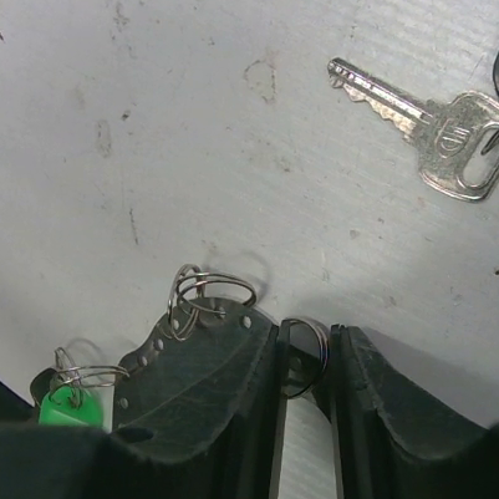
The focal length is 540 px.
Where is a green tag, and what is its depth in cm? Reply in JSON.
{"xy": [71, 407], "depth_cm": 19.1}
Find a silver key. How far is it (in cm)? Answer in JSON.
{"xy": [444, 130], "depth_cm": 13.2}
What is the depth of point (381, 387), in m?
0.095
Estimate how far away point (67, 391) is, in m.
0.192
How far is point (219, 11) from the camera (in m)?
0.151
